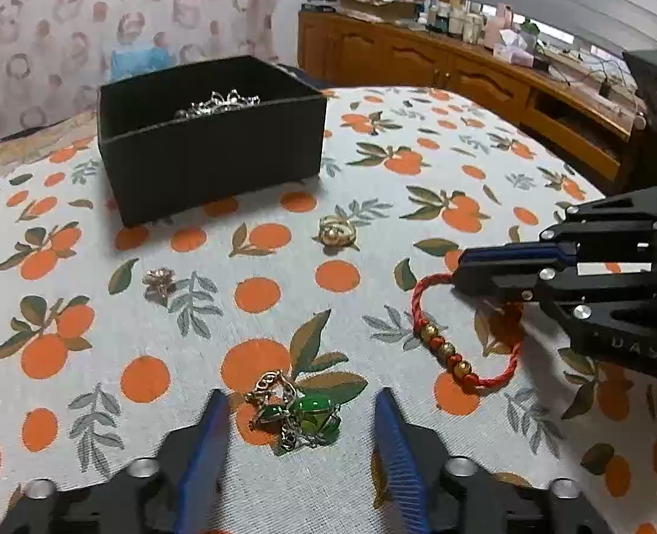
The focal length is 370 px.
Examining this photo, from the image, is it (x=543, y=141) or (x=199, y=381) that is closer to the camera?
(x=199, y=381)

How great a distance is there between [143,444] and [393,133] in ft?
0.958

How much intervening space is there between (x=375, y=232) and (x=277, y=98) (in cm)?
13.2

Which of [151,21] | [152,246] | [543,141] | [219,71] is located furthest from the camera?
[151,21]

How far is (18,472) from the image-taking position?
85 mm

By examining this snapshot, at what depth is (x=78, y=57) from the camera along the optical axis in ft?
4.395

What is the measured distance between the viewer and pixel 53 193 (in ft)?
0.683

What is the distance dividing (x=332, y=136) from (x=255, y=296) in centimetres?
17.5

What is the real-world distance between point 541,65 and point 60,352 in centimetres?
177.9

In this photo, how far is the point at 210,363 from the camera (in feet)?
0.441

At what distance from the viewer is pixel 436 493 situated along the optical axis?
68mm

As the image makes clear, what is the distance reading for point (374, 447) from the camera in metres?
0.118

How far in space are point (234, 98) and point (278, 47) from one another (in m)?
2.131

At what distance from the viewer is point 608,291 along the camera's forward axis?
0.365 feet

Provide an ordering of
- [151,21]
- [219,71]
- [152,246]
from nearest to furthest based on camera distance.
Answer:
[152,246]
[219,71]
[151,21]

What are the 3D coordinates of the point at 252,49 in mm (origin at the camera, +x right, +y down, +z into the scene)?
(-420, -1294, 1855)

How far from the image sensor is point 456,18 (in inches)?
56.24

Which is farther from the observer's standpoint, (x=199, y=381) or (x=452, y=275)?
(x=452, y=275)

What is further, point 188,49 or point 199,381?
point 188,49

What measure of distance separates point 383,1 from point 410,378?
1816 mm

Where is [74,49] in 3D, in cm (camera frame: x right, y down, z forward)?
(-125.9, -117.6, 130.0)

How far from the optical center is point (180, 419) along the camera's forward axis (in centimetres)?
11.6

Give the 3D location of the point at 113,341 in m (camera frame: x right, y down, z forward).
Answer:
(-0.092, 0.030, 0.135)
